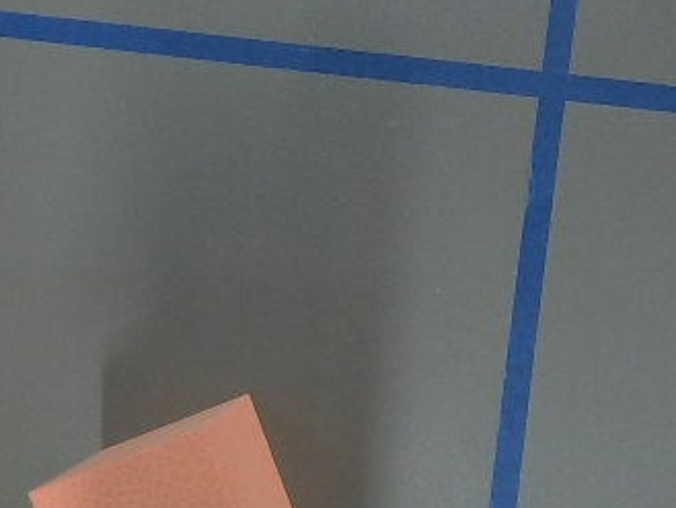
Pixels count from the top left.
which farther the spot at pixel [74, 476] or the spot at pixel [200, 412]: spot at pixel [200, 412]
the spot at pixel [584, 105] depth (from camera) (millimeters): 346
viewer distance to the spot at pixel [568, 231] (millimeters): 349
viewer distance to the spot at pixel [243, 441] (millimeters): 337
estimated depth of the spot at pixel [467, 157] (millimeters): 352
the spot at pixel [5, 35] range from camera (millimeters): 372
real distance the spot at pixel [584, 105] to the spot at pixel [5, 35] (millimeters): 224
